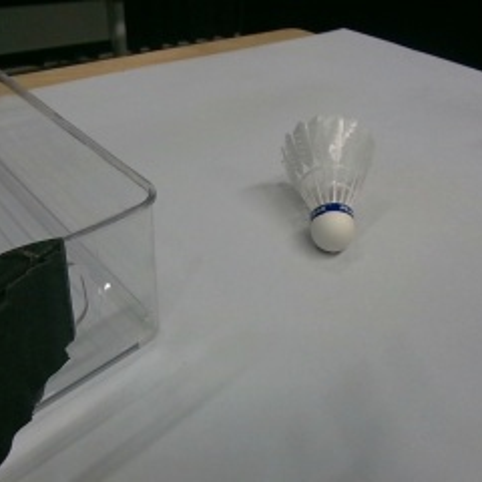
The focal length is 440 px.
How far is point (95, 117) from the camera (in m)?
0.376
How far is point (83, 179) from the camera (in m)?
0.202
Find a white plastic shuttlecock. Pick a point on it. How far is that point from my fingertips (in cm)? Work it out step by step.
Where the fingertips would meet: at (282, 270), depth ≈ 11.4 cm
White plastic shuttlecock: at (328, 149), depth ≈ 26.7 cm
Forward = object depth - fingertip depth = 26.7 - 11.4 = 15.3 cm
Right of the fingertips ≈ 4.1 cm
Down from the fingertips ≈ -6.4 cm
Distance = √(forward² + right² + down²) = √(15.3² + 4.1² + (-6.4)²) = 17.1 cm
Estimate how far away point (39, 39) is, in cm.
148.7
